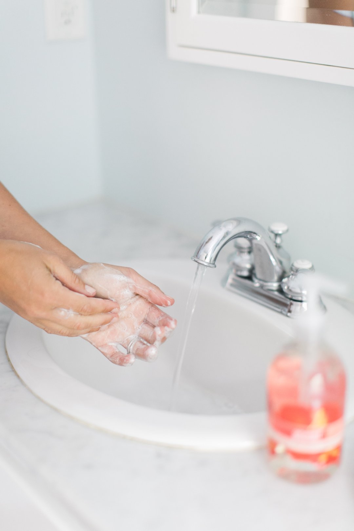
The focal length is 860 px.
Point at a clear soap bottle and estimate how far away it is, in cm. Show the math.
Location: (306, 403)
Edges: (302, 482), (311, 282)
Size in pixels = √((311 - 302)² + (482 - 282)²) = 200 px
True size ≈ 16.6 cm
Distance from the camera = focal length · true size / size in pixels = 860 · 16.6 / 200 = 71.4 cm
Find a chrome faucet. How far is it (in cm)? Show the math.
Location: (257, 264)
Edges: (211, 229), (306, 301)
Size in pixels = √((306 - 211)² + (301 - 229)²) = 119 px
True size ≈ 13.4 cm
Distance from the camera = focal length · true size / size in pixels = 860 · 13.4 / 119 = 96.8 cm
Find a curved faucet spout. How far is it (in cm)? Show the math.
Location: (259, 245)
Edges: (205, 234), (285, 265)
Size in pixels = √((285 - 205)² + (265 - 234)²) = 86 px
True size ≈ 9.3 cm
Distance from the camera = focal length · true size / size in pixels = 860 · 9.3 / 86 = 93.0 cm
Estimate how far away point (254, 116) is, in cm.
107.8
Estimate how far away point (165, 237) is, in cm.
123.4
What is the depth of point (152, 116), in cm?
124.5
